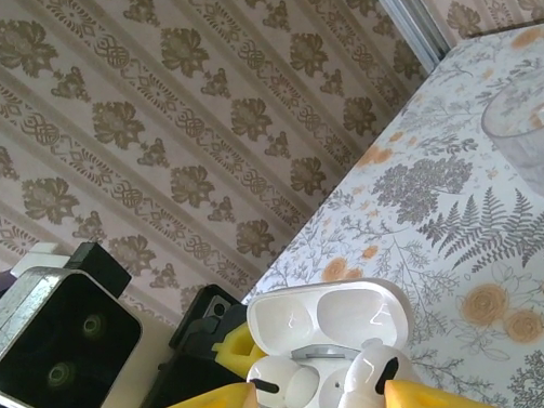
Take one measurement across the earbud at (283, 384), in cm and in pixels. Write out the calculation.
Actual size ≈ 2.1 cm
Endpoints: (247, 375), (314, 392)
Size in pixels = √((314 − 247)² + (392 − 375)²) = 69 px
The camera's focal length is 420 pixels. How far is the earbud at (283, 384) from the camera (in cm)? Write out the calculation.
Depth = focal length × actual size / size in pixels = 420 × 2.1 / 69 = 12.8 cm
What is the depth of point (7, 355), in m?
0.12
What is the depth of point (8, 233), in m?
0.57
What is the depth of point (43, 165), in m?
0.57
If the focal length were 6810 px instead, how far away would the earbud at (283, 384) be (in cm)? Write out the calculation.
Depth = focal length × actual size / size in pixels = 6810 × 2.1 / 69 = 207.3 cm
